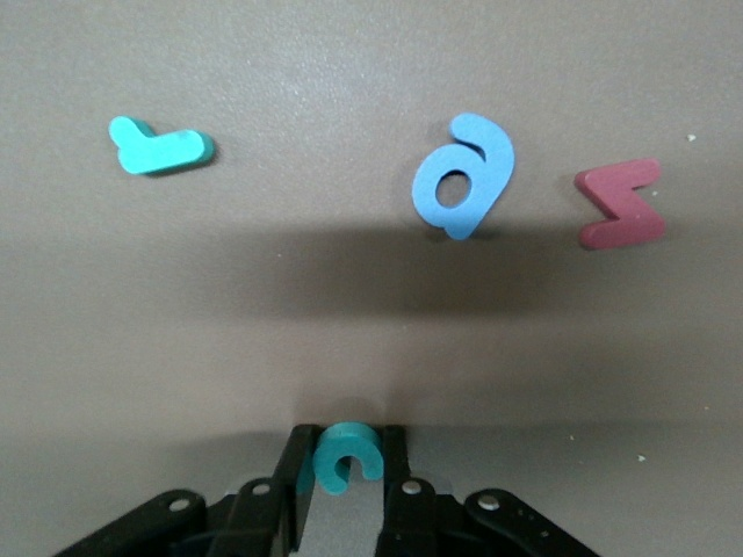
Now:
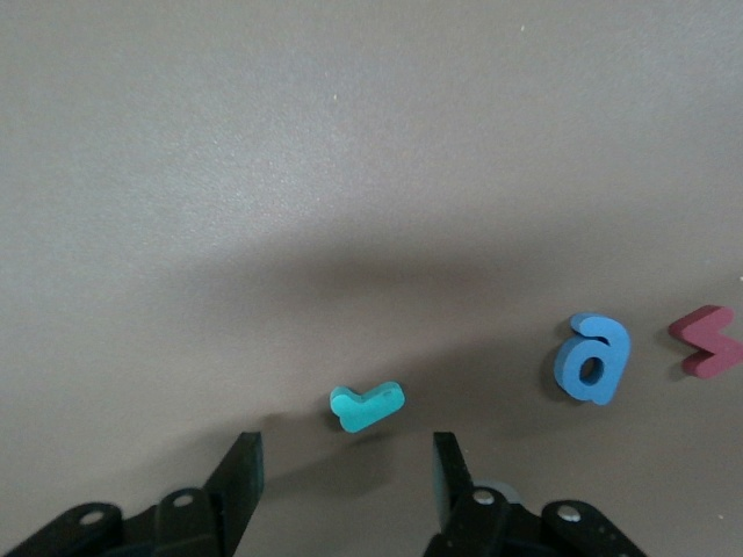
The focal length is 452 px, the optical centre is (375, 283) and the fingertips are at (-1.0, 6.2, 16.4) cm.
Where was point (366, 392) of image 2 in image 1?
[163, 132]
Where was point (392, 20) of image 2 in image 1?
out of view
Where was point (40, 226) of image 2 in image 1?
out of view
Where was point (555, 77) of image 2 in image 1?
out of view
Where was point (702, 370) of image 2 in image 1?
[598, 236]
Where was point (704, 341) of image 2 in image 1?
[611, 197]
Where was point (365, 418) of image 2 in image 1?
[152, 157]
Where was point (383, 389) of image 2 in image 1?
[180, 130]
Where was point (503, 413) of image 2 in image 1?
[333, 219]
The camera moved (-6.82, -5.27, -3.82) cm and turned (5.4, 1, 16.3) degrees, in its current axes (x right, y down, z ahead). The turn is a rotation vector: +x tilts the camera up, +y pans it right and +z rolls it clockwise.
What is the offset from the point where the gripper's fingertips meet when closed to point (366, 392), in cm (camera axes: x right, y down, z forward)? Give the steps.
In image 1: (163, 132)
Lens distortion: small
With the camera's turn undone = (163, 132) rotated by (-5.4, -1, -16.3) degrees = (130, 242)
Shift in x = 130 − 366 = -236 px
Pixels from centre = 130 − 375 = -245 px
Depth = (focal length × move right − pixels from centre × move ahead) / shift = (452 × (-6.82) − (-245) × (-3.82)) / (-236) = (-3082.64 − 935.9) / (-236) = -4018.54 / (-236) = 17.0 cm
Right of the camera = (x − centre x) × depth / focal length = (366 − 375) × 17.0 / 452 = -0.3 cm
Down from the camera = (y − centre y) × depth / focal length = (392 − 283) × 17.0 / 452 = 4.1 cm
Offset = (right, down, depth) − fingertips = (-0.3, 4.1, 17.0) − (-1.0, 6.2, 16.4) = (0.7, -2.1, 0.6) cm
If I closed now, would that point be between the fingertips? no
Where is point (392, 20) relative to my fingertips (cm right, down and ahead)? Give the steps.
In image 1: out of view, so can't triangulate
Estimated depth ≈ 15.3 cm
Right of the camera = (x − centre x) × depth / focal length = (392 − 375) × 15.3 / 452 = 0.6 cm
Down from the camera = (y − centre y) × depth / focal length = (20 − 283) × 15.3 / 452 = -8.9 cm
Offset = (right, down, depth) − fingertips = (0.6, -8.9, 15.3) − (-1.0, 6.2, 16.4) = (1.6, -15.1, -1.1) cm
If I closed now, would that point be between the fingertips? no
